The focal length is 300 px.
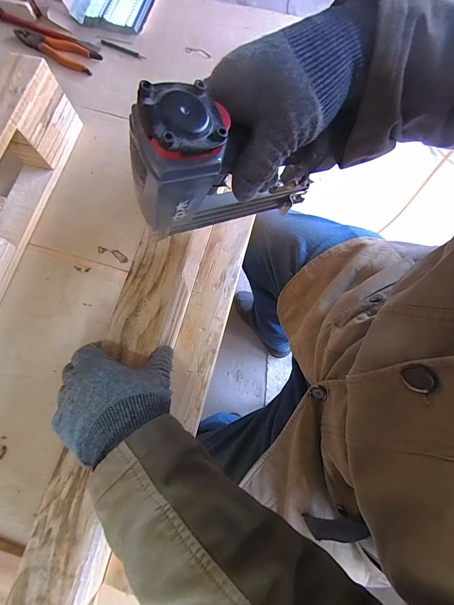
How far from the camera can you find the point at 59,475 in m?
0.30

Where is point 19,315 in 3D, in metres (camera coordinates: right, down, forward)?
(-0.326, 0.020, 0.465)

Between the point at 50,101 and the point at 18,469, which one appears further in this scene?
the point at 50,101

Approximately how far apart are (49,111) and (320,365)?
568 millimetres

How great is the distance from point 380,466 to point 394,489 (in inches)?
0.72

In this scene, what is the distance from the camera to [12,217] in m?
0.49

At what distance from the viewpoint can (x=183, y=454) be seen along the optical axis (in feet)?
0.80

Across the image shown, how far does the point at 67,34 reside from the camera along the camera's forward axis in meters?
0.60

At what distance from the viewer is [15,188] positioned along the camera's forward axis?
510mm

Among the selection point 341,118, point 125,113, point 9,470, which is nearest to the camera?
point 341,118

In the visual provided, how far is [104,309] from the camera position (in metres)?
0.47

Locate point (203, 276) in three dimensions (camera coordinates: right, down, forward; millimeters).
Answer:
(-37, -41, 464)

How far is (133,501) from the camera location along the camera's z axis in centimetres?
21.4

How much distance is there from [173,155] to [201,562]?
0.877 feet

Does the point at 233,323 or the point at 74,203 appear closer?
the point at 74,203

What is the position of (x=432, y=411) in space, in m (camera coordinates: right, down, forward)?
(0.140, 0.074, 0.202)

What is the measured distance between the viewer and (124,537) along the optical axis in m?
0.21

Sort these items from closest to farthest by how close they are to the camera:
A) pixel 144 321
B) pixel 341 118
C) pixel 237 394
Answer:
pixel 341 118 → pixel 144 321 → pixel 237 394

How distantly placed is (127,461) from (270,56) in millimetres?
301

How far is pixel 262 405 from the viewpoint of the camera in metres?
0.99

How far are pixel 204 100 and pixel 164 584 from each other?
32.3 cm

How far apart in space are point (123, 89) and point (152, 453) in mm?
641
